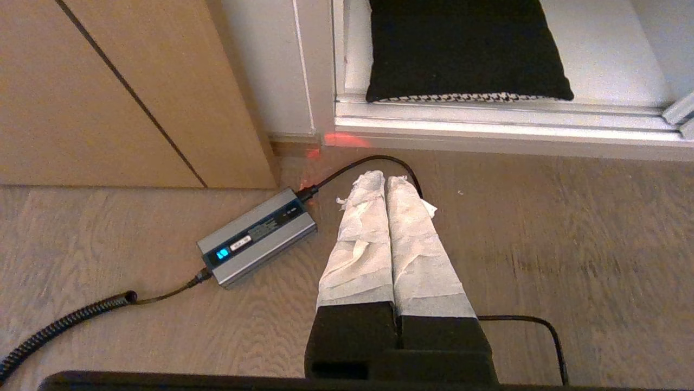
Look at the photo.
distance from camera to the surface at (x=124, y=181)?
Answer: around 29.9 inches
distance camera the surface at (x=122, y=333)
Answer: around 26.7 inches
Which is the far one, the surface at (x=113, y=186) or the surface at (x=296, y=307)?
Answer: the surface at (x=113, y=186)
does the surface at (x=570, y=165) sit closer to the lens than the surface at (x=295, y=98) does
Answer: no
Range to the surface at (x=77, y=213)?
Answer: around 31.0 inches
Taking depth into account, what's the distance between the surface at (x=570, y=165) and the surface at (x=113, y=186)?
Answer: around 42.2 inches
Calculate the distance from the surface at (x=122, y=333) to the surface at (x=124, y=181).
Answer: around 12.3 inches
